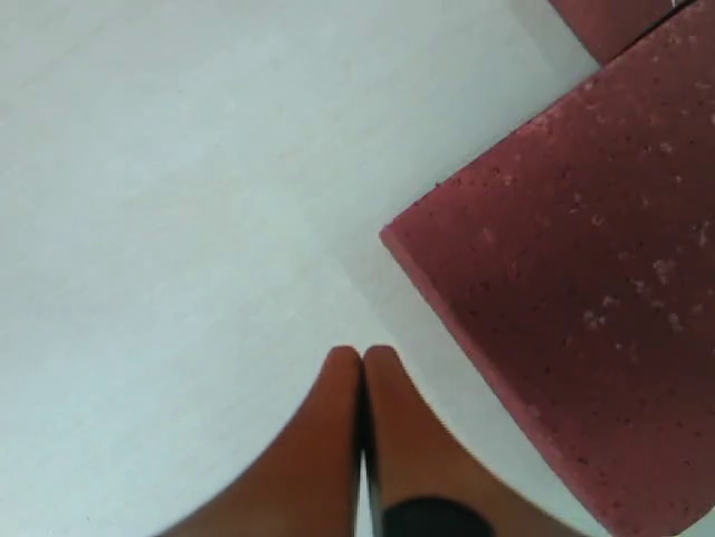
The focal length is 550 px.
point (113, 289) further than 4 inches from cam
Answer:
yes
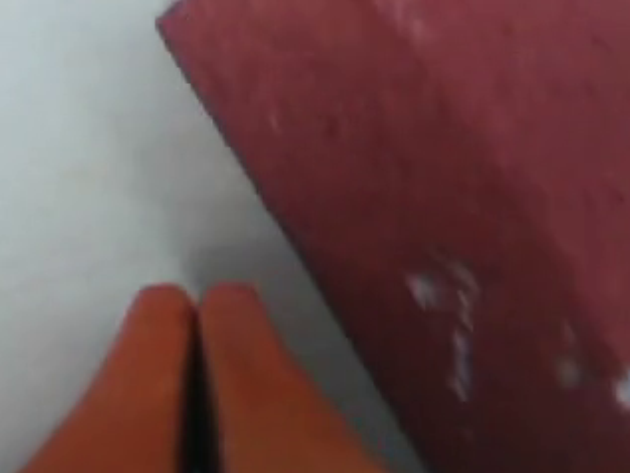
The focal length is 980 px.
point (326, 12) further than 2 inches from cam
Answer:
yes
